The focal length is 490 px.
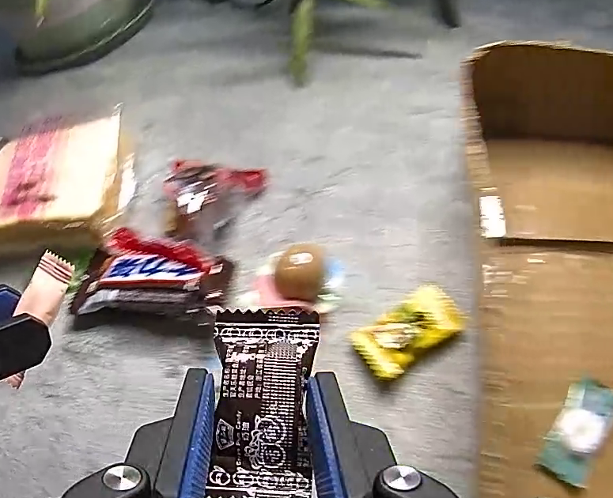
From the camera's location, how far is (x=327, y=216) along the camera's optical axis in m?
0.26

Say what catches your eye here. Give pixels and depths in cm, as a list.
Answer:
- round brown sweet [303,268]: 22.6 cm
- teal packet [580,430]: 17.4 cm
- yellow packet [402,331]: 21.3 cm
- dark brown snack packet [263,406]: 11.7 cm
- chocolate bar [149,280]: 22.6 cm

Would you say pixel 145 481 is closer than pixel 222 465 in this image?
Yes

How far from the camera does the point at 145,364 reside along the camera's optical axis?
22.4 centimetres

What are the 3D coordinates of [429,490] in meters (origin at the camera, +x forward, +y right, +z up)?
(0.076, 0.022, -0.042)

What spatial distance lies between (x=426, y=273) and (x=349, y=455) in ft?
0.52

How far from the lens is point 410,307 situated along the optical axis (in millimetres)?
221

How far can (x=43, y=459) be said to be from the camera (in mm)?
201

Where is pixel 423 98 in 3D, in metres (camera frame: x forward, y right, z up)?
(0.301, 0.077, 0.098)

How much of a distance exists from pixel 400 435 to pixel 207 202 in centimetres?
14.3

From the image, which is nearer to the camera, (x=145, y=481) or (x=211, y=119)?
(x=145, y=481)

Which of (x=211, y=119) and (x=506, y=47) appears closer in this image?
(x=506, y=47)

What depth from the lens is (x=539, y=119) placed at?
255mm

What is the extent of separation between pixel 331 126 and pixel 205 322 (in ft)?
0.47

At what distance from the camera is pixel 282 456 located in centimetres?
11.2

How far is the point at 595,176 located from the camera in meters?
0.25

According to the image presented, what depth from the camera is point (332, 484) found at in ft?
0.26

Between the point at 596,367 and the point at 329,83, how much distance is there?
240 millimetres
